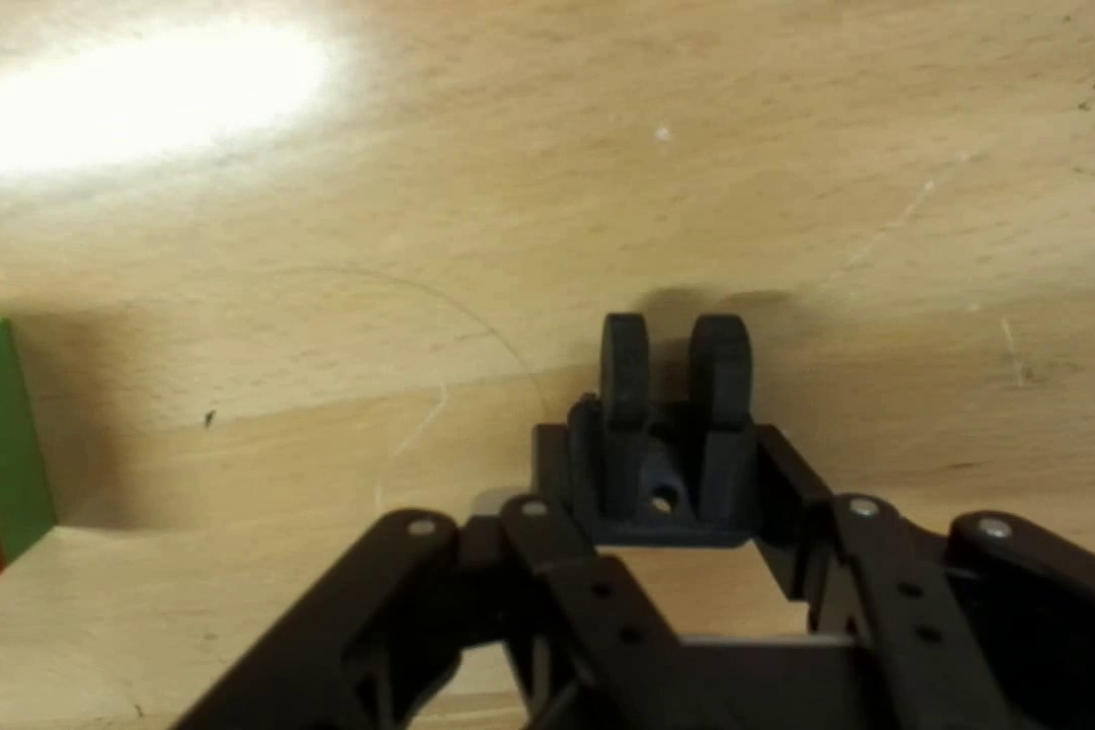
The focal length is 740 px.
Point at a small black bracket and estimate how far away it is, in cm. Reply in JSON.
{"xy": [646, 464], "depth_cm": 15.2}
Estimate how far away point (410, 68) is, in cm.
15.0
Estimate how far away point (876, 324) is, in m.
0.159
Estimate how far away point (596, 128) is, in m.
0.150
